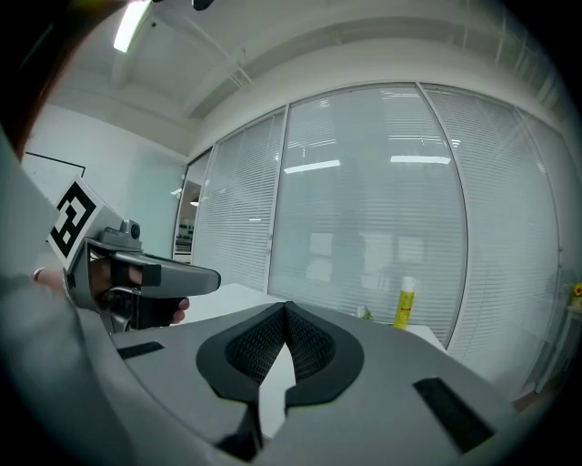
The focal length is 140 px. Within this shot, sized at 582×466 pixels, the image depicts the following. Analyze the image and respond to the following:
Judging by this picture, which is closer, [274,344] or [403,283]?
[274,344]

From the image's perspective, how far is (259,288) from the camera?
865 mm

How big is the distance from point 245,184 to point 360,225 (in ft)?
2.972

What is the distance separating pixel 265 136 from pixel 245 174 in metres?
0.381

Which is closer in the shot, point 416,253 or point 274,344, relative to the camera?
point 274,344

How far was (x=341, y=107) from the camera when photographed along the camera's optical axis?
755 mm

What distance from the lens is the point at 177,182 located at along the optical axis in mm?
1769

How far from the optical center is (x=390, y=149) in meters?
0.596

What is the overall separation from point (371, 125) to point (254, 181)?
912 mm

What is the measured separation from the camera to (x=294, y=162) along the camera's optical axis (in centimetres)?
87.6

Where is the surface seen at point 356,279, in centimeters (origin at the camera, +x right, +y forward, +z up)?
(32.3, 62.6, -23.5)

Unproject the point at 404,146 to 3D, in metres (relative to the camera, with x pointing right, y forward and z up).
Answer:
(0.625, 0.558, 0.473)

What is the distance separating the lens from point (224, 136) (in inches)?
53.47

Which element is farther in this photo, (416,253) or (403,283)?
(416,253)

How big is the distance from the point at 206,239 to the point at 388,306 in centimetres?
149.8

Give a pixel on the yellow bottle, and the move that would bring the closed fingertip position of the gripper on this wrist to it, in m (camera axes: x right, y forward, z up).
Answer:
(404,303), offset (0.445, 0.302, -0.222)

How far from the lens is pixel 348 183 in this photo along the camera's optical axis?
696 mm

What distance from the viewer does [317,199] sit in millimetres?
770
